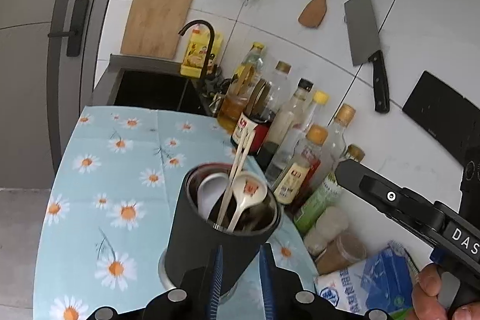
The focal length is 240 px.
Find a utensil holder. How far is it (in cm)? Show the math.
Location: (194, 236)
Opposite edges: (173, 218), (267, 240)
Size in the image = sqrt((267 - 173)^2 + (240 - 218)^2) = 97 px
Actual size ≈ 9.7 cm
Depth = focal length * actual size / size in the image = 240 * 9.7 / 97 = 24.0 cm
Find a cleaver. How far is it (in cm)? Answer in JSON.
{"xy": [360, 20], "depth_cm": 36.3}
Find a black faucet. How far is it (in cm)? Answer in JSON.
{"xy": [194, 22], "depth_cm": 72.1}
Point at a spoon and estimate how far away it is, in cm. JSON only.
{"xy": [248, 188], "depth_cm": 28.0}
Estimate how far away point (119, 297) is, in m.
0.264
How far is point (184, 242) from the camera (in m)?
0.237
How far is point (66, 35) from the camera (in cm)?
66.6
